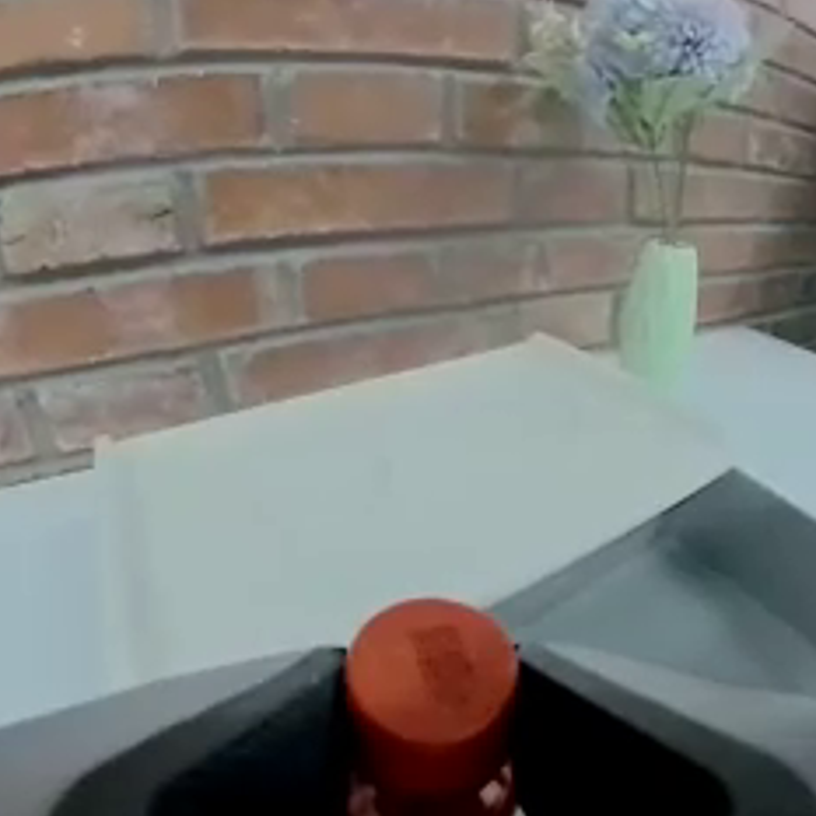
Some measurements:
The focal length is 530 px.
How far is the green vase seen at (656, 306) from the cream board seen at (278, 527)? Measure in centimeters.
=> 32.2
